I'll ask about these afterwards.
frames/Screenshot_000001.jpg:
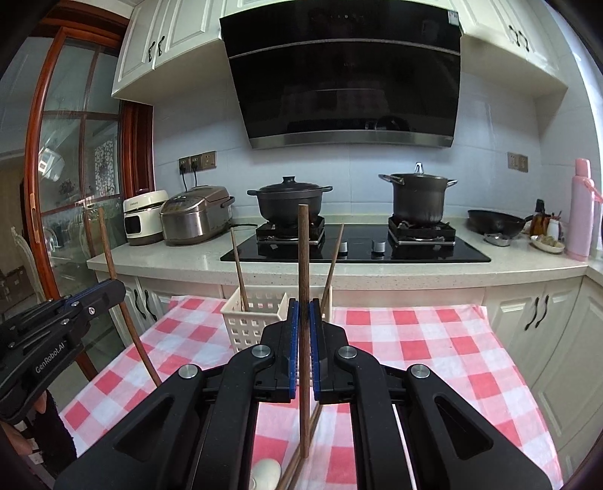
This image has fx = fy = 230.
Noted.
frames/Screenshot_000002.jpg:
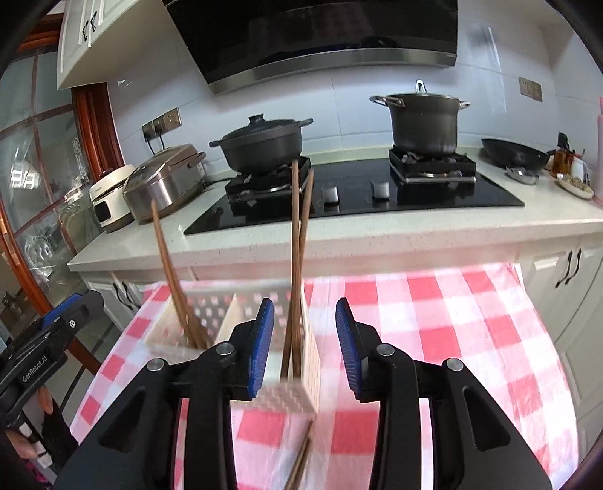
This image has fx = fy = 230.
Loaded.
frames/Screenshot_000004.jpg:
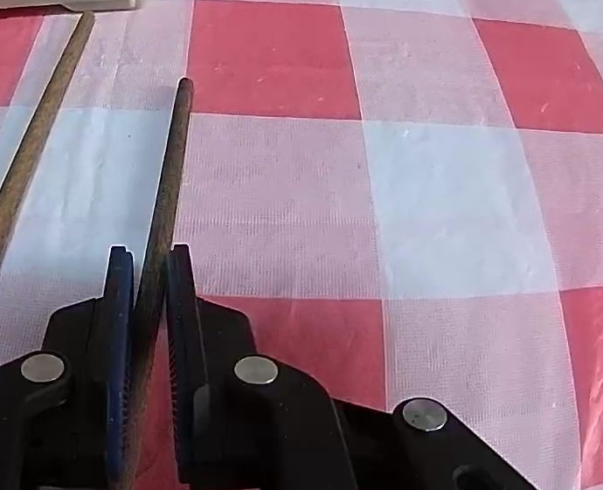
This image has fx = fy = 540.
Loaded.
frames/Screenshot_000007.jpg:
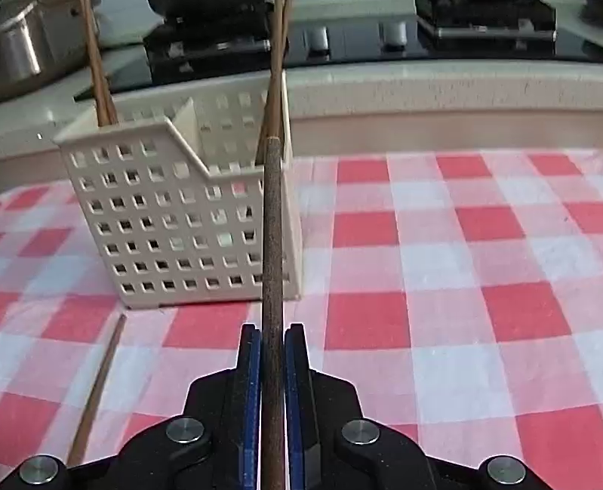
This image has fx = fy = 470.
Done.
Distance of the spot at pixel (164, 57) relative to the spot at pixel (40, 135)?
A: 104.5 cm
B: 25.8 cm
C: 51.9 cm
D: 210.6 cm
B
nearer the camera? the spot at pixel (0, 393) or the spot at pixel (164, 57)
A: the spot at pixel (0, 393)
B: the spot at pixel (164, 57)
A
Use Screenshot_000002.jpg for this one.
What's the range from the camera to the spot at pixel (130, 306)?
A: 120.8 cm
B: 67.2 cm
B
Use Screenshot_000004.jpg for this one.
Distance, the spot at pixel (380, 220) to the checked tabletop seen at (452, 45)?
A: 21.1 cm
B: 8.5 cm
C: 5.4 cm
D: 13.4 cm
B
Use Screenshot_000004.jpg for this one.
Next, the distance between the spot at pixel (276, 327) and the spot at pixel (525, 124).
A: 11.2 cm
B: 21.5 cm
A
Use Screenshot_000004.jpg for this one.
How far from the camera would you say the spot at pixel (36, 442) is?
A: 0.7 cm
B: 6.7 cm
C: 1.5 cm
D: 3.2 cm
B
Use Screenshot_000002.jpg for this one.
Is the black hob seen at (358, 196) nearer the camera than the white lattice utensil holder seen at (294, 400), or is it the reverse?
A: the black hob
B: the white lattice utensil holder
B
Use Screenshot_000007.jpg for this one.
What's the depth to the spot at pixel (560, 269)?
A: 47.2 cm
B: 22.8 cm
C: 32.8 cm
C
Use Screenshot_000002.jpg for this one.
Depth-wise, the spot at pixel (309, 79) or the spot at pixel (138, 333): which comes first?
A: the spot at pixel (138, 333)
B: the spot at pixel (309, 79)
A
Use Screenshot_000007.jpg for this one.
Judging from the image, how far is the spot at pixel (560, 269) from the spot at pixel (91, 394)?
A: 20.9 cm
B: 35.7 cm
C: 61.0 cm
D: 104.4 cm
B
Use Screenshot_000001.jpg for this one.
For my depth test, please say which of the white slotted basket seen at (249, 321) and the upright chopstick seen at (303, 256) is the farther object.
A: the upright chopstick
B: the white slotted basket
B
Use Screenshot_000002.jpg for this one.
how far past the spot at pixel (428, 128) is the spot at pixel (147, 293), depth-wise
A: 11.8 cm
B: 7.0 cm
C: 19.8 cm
B
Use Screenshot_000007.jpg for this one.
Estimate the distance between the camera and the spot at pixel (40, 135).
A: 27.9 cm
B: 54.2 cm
B
